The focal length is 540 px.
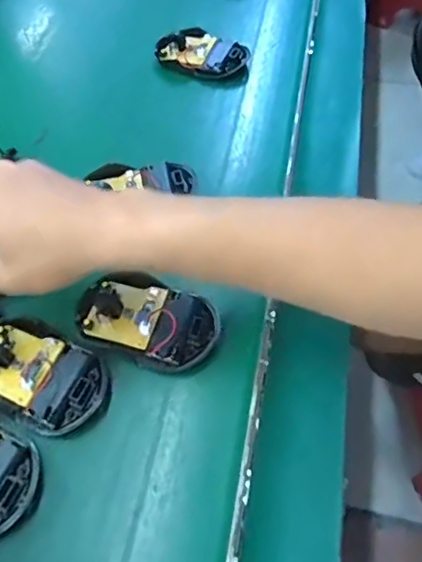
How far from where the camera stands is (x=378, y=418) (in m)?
1.060

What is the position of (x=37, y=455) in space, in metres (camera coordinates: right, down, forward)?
(-0.103, 0.101, 0.334)

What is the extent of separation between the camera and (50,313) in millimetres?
373

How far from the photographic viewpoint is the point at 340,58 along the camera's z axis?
51.4 cm

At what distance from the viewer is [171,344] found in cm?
35.9

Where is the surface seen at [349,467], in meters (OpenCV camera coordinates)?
(0.247, 0.329, 1.043)

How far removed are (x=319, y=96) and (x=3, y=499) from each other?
1.336 feet

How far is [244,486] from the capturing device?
0.330m

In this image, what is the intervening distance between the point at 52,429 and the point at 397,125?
57.74 inches

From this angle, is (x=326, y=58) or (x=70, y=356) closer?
(x=70, y=356)

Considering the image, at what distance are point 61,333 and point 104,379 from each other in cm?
4.3

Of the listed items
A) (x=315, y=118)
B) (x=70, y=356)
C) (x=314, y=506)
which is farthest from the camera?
(x=315, y=118)

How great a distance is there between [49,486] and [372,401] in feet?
2.714

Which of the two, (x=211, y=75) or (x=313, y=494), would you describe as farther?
(x=211, y=75)

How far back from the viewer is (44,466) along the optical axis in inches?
13.47

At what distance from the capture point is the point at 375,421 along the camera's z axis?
105.9 centimetres

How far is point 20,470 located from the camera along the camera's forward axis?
324 mm

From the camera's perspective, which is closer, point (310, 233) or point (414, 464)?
point (310, 233)

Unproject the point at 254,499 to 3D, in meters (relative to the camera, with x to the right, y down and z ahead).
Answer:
(0.024, 0.120, 0.325)

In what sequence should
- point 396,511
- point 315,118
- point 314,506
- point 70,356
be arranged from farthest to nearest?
point 396,511 → point 315,118 → point 70,356 → point 314,506

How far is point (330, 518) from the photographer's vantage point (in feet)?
1.048

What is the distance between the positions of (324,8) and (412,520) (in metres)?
0.874

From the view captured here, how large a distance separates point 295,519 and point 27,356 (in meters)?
0.188
